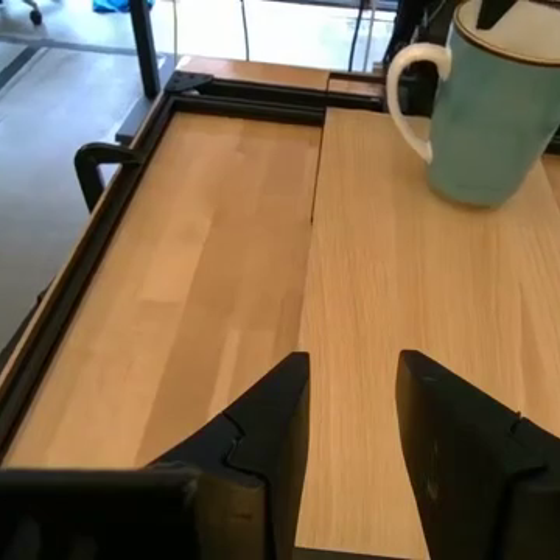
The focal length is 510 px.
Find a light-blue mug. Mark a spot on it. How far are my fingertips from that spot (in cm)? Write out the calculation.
Where the fingertips would meet: pixel (356, 372), depth: about 11.0 cm
Light-blue mug: pixel (514, 67), depth: about 30.3 cm
Ahead = object depth - fingertip depth = 30.3 - 11.0 = 19.3 cm
Right of the fingertips: about 11.4 cm
Down from the fingertips: about -15.1 cm
Straight-line distance = sqrt(ahead^2 + right^2 + down^2) = sqrt(19.3^2 + 11.4^2 + (-15.1)^2) = 27.0 cm
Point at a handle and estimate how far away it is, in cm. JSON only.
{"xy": [420, 52], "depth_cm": 33.7}
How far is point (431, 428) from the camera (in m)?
0.082
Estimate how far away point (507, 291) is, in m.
0.345
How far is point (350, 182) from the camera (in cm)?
41.0
